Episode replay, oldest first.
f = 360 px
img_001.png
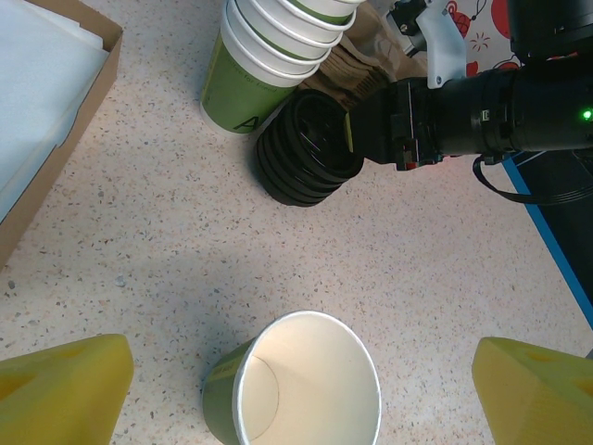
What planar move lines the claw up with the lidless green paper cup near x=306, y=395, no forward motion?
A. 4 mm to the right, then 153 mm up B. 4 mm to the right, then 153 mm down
B.

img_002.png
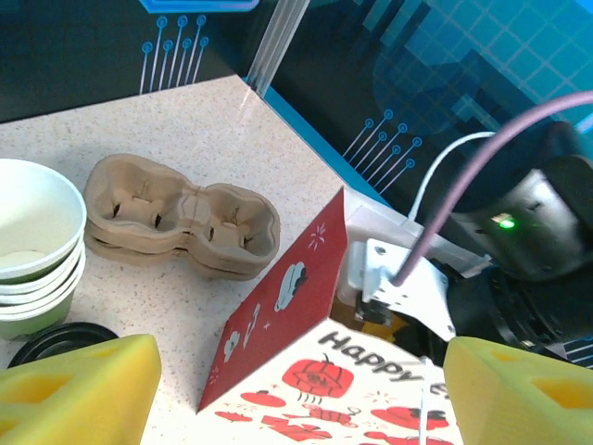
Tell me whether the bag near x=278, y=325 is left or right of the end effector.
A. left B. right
A.

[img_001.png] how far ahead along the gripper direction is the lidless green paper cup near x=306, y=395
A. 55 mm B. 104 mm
B.

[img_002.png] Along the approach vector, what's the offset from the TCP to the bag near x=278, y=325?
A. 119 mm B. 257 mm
A.

